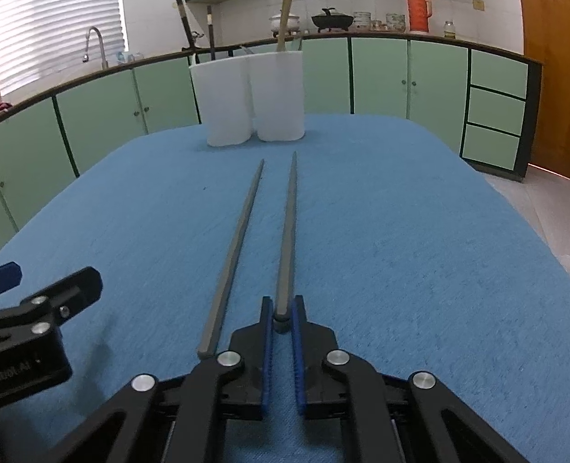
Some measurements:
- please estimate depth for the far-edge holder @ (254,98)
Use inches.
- Approximately 13.4 in.
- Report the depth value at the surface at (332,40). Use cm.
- Approximately 146.4 cm.
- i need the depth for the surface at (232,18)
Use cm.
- Approximately 218.3 cm.
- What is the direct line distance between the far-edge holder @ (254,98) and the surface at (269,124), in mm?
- Approximately 41 mm.
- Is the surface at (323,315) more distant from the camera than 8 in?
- Nope.
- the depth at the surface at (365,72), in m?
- Approximately 1.489 m.
